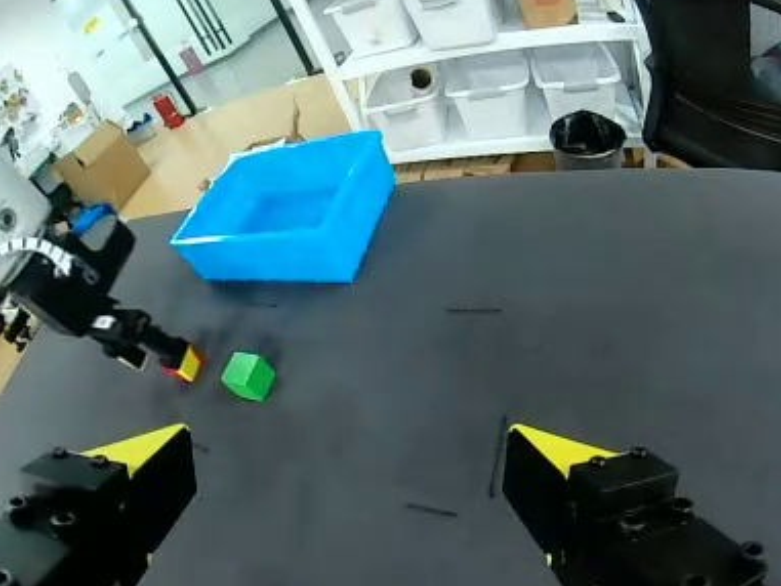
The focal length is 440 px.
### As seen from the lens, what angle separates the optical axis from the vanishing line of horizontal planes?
Approximately 45 degrees.

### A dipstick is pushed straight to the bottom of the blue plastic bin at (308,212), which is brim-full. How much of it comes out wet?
Approximately 6.9 centimetres.

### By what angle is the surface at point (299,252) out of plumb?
Approximately 2 degrees.

